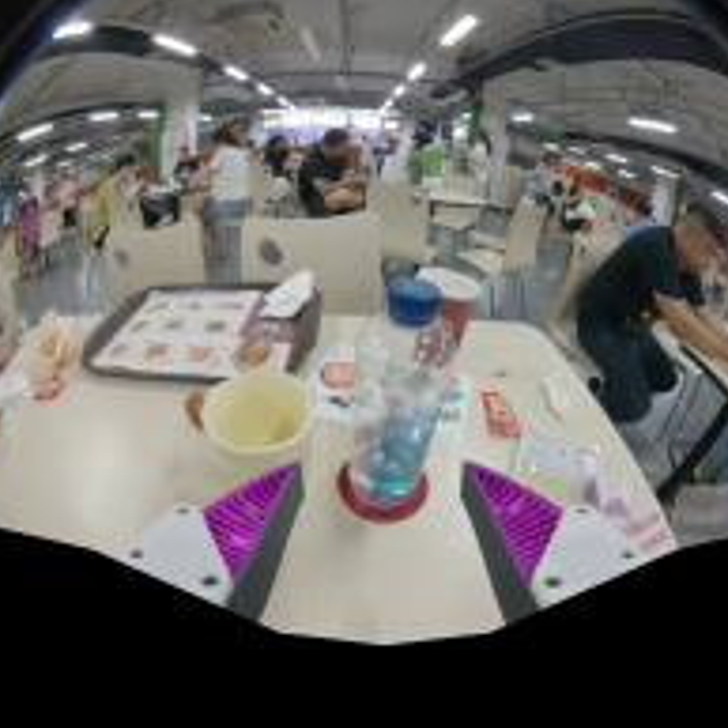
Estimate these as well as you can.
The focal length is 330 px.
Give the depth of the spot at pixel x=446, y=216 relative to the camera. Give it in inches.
113.4 inches, roughly.
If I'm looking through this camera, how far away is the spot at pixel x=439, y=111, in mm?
6024 millimetres, roughly.
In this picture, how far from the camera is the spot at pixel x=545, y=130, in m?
I'd estimate 5.180 metres.
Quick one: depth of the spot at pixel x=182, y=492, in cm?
Its depth is about 27.9 centimetres.
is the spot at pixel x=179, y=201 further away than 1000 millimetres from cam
Yes
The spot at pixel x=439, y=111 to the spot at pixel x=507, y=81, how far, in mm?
It comes to 2241 millimetres.
